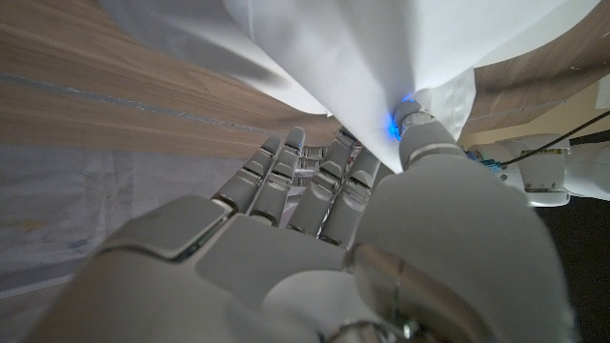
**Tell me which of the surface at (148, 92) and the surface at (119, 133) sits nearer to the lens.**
The surface at (148, 92)

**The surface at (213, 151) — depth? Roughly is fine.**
About 0.51 meters

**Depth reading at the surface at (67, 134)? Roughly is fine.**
About 0.30 meters

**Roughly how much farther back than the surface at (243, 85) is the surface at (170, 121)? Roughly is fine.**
About 0.08 meters

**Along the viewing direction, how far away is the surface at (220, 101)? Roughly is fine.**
About 0.24 meters

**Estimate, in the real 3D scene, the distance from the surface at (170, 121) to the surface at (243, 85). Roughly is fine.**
About 0.15 meters

